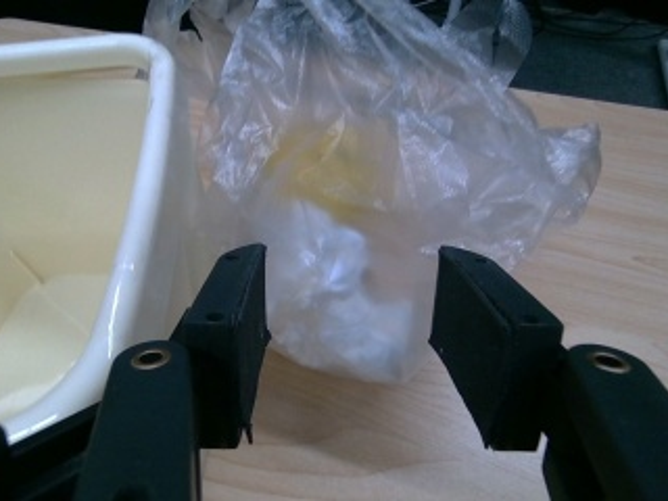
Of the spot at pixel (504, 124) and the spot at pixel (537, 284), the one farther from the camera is the spot at pixel (537, 284).
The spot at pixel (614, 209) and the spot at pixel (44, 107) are 35.6 cm apart.
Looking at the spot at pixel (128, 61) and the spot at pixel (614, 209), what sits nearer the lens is the spot at pixel (128, 61).
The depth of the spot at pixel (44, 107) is 19.2 cm.
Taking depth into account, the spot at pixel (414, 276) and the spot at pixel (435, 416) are 10.3 cm apart.
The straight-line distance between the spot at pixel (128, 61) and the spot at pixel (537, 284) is 26.0 cm.
